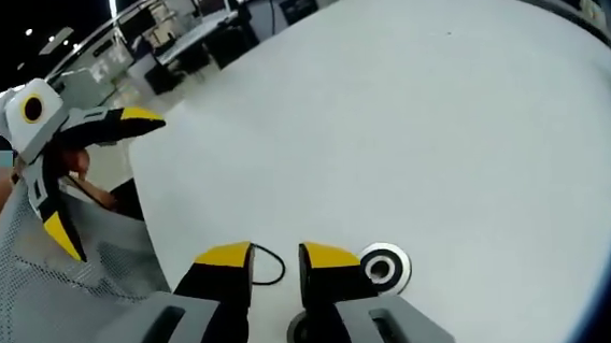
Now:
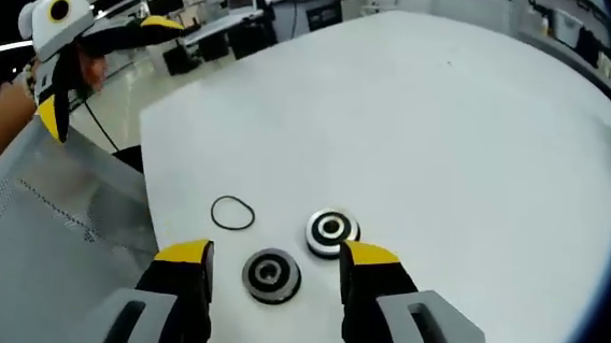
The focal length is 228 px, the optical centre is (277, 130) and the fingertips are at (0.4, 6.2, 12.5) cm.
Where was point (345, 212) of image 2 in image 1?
[391, 246]
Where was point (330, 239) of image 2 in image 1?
[382, 284]
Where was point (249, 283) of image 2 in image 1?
out of view
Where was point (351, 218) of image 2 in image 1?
[400, 253]
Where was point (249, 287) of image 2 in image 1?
out of view
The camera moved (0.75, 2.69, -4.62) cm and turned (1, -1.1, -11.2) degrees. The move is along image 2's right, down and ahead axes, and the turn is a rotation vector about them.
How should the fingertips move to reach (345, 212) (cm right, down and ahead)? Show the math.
Match in image 1: (391, 246)
Lens distortion: too large to triangulate
Depth by eye ~ 16.7 cm
Right of the camera ~ 5.5 cm
Down from the camera ~ 6.5 cm
Offset = (right, down, depth) - fingertips = (5.5, 6.5, 16.7) - (0.4, 6.2, 12.5) = (5.1, 0.3, 4.2) cm
If I closed now, would that point be between the fingertips? no
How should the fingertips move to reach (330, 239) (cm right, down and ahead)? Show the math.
Match in image 1: (382, 284)
Lens distortion: too large to triangulate
Depth by eye ~ 15.1 cm
Right of the camera ~ 3.9 cm
Down from the camera ~ 8.0 cm
Offset = (right, down, depth) - fingertips = (3.9, 8.0, 15.1) - (0.4, 6.2, 12.5) = (3.5, 1.8, 2.6) cm
If I closed now, would that point be between the fingertips? no
